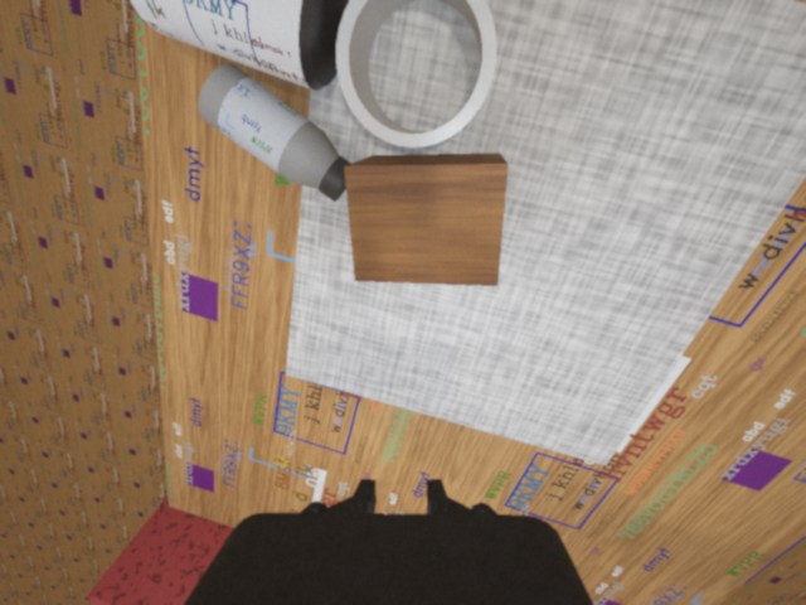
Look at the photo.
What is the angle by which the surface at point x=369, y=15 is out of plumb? 0 deg
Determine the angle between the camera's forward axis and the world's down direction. 28 deg
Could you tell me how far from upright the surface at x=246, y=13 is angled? 71 deg
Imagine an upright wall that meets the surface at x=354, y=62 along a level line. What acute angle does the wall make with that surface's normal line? 89 deg
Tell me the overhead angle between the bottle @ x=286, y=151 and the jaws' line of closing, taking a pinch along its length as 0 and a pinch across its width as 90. 36 deg
